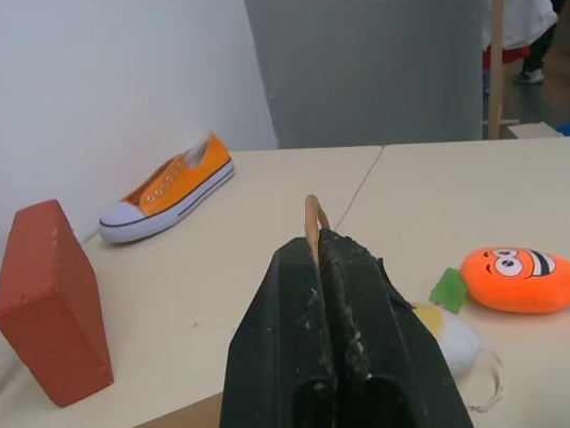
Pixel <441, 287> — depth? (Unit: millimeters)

About 354 mm

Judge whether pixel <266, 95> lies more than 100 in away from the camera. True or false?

False

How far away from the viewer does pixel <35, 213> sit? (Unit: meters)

About 0.485 m

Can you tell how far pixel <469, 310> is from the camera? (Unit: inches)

About 13.8 in

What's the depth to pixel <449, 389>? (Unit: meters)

About 0.058 m

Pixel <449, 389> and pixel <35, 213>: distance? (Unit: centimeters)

About 52.9 cm

